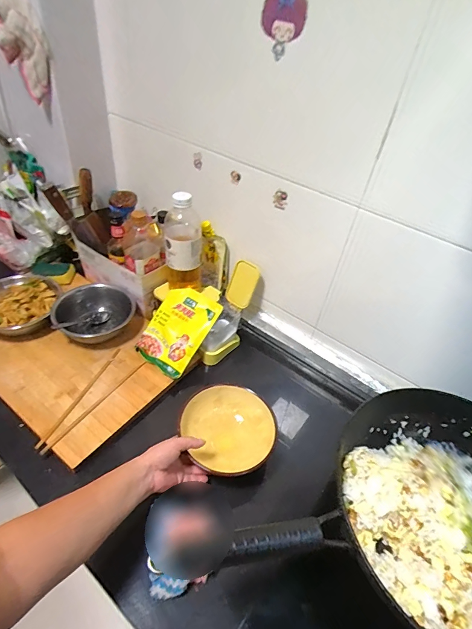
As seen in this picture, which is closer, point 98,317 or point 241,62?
point 98,317

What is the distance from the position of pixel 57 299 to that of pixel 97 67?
55.6 cm

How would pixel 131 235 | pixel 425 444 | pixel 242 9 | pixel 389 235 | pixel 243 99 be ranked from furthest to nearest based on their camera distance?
pixel 243 99 > pixel 242 9 > pixel 131 235 > pixel 389 235 > pixel 425 444

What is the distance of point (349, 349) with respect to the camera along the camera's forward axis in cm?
76.6

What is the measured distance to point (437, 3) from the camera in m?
0.432

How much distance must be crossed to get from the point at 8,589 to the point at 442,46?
0.784 meters

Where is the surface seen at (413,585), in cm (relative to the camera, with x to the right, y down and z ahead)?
(20.8, 31.8, 41.2)

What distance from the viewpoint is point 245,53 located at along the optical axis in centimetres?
118.9

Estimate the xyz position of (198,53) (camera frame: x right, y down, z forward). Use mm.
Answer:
(-112, -778, 1047)

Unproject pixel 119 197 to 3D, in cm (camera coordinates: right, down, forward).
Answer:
(-28.8, -29.0, 86.8)

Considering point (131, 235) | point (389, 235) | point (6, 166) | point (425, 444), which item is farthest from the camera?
point (6, 166)

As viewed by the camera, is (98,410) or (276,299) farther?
(276,299)

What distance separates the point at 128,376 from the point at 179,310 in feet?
0.586

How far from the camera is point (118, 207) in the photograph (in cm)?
85.5

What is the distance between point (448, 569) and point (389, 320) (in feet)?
1.399

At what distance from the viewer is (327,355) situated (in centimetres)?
80.0

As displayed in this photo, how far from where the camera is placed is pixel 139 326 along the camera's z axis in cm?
85.6

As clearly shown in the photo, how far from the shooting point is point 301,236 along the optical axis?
952 mm

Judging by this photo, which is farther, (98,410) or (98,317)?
(98,317)

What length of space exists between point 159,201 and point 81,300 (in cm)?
51.5

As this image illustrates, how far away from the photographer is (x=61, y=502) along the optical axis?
42.2cm

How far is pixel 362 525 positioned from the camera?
1.457 feet

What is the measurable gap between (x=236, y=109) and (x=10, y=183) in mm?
836
